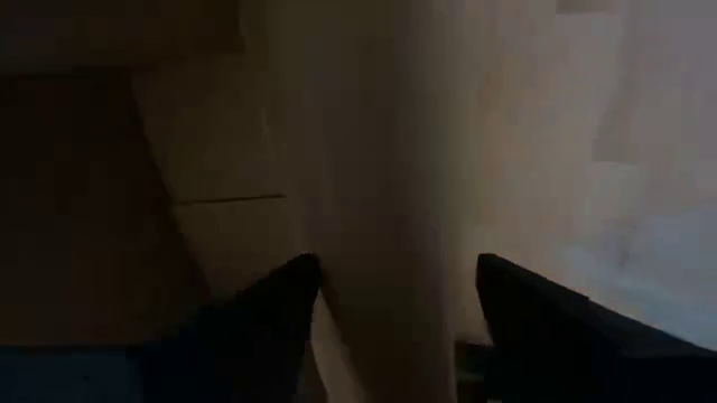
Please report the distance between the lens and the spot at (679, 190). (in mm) 263 millimetres
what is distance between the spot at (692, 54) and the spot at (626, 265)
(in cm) 15.9 centimetres
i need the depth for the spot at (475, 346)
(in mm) 357 millimetres
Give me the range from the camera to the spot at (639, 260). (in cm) 28.9 centimetres
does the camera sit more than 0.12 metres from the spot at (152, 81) yes
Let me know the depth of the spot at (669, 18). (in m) 0.226 metres
